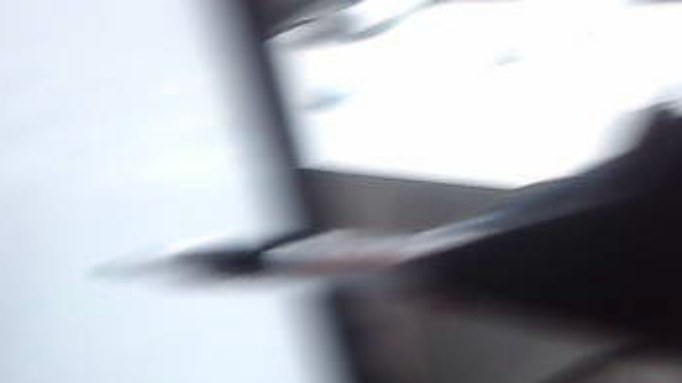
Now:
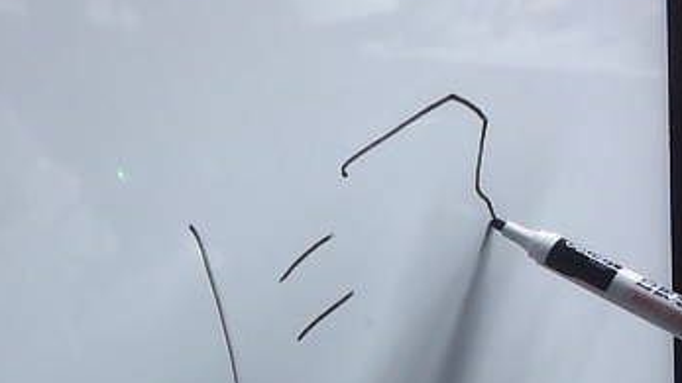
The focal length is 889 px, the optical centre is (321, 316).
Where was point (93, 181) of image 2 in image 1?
out of view
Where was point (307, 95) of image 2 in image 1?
out of view
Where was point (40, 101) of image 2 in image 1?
out of view
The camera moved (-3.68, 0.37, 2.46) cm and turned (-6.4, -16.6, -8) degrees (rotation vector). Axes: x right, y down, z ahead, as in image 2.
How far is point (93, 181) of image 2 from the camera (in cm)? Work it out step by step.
In image 1: out of view, so can't triangulate
Depth by eye ≈ 27.0 cm
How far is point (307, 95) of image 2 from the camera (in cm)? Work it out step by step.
In image 1: out of view, so can't triangulate
Depth by eye ≈ 30.8 cm
